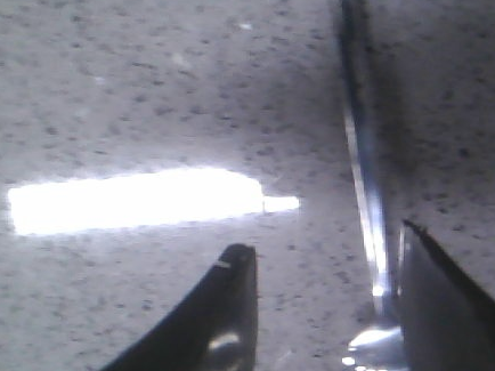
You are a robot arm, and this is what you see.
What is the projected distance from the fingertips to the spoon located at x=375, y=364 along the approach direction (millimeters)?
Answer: 61 mm
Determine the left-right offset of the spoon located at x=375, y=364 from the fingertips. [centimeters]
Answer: right 1.6 cm
